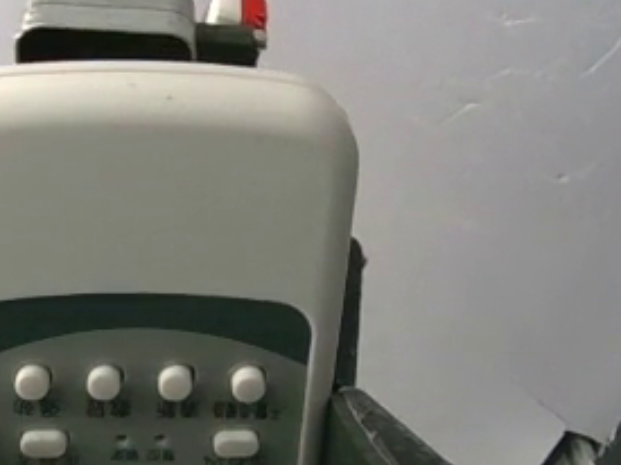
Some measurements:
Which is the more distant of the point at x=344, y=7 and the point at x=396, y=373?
the point at x=396, y=373
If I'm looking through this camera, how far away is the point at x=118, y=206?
120 mm
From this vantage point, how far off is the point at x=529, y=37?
650 mm
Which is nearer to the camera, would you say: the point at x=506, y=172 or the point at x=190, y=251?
the point at x=190, y=251
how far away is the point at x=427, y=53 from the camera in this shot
652 mm
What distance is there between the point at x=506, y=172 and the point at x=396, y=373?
170 mm
